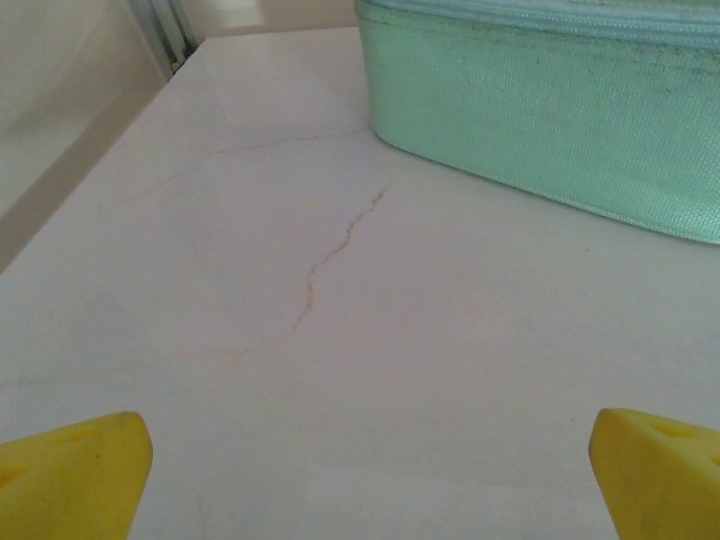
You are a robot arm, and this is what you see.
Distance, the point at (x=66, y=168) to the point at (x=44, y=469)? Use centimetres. 36.1 centimetres
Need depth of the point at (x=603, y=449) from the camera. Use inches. 3.5 inches
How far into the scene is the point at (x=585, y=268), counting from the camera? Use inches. 7.4 inches
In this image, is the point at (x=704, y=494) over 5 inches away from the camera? no
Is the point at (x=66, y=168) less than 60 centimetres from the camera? yes
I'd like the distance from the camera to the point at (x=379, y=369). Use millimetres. 173 millimetres
